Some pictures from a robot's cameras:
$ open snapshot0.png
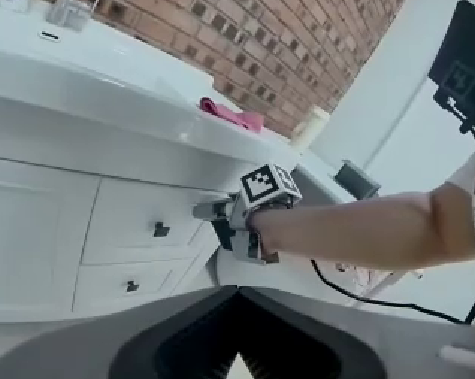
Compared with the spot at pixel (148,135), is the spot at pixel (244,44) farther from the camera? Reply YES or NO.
YES
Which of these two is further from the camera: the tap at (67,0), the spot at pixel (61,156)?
tap at (67,0)
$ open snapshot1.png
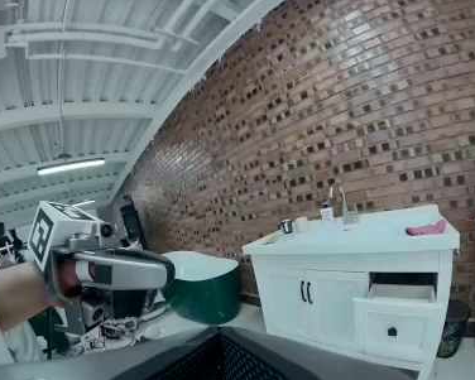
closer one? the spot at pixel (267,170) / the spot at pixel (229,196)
spot at pixel (267,170)
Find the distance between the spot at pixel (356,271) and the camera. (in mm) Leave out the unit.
758
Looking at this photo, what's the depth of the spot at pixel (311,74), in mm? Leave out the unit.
1448
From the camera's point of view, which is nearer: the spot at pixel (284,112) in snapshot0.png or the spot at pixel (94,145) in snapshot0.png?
spot at pixel (94,145) in snapshot0.png
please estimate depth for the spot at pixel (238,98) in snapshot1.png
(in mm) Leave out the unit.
1994
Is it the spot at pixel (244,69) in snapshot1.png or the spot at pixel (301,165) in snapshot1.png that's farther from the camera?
spot at pixel (244,69) in snapshot1.png
